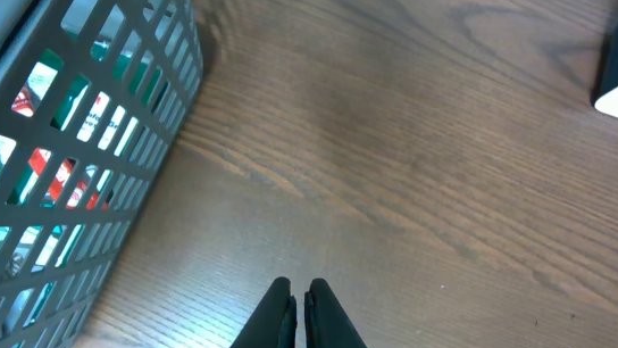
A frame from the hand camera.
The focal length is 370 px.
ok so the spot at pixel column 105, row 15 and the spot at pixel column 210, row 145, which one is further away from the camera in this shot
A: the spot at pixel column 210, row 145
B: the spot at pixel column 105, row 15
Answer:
A: the spot at pixel column 210, row 145
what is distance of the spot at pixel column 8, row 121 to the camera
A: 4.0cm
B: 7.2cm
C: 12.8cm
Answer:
C: 12.8cm
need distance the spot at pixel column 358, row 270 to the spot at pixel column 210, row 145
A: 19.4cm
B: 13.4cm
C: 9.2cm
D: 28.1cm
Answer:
A: 19.4cm
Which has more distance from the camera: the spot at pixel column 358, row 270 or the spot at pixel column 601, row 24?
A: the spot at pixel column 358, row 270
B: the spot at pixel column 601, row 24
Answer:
B: the spot at pixel column 601, row 24
